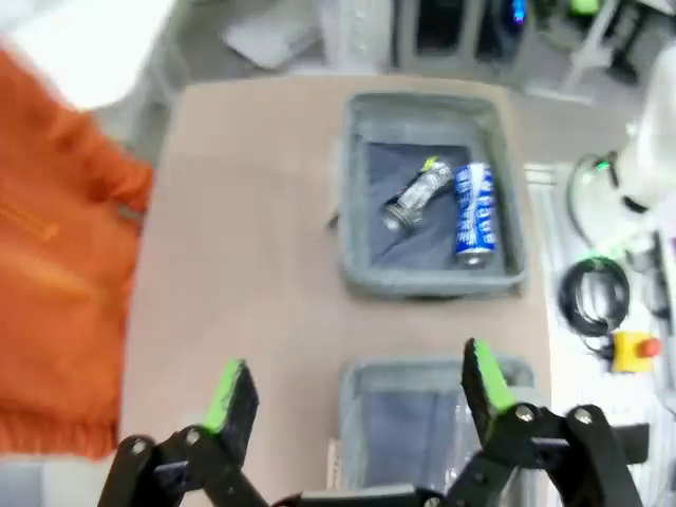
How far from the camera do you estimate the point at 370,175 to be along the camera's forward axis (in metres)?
0.553

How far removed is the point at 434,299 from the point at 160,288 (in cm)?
38.8

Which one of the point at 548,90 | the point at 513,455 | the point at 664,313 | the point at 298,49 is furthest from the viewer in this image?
the point at 298,49

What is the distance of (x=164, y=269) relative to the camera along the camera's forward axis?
0.524m

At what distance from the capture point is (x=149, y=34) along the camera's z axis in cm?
74.9

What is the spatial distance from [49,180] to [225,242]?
26.7 cm

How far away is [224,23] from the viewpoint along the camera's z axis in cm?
197.3

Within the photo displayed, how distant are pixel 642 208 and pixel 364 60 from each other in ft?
5.077

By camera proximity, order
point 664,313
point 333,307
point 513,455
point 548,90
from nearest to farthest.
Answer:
point 513,455 < point 333,307 < point 664,313 < point 548,90

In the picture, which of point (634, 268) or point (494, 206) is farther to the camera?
point (634, 268)

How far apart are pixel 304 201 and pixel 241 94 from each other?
261 millimetres

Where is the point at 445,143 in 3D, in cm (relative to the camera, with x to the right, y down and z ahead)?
(16.7, -18.4, 56.8)

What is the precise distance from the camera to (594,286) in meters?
0.611

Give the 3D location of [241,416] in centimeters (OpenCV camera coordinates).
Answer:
(-3.1, 5.0, 11.2)

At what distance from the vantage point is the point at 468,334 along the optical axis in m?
0.479

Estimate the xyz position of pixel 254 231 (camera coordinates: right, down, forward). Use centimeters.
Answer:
(-12.2, -4.1, 53.8)

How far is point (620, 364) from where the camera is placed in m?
0.528

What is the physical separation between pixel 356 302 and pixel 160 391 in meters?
0.296

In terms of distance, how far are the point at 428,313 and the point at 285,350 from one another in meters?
0.192

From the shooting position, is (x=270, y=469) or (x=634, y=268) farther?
(x=634, y=268)

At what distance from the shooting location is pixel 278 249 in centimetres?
52.7

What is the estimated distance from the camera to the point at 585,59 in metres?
1.443

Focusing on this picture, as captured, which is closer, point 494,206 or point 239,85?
point 494,206
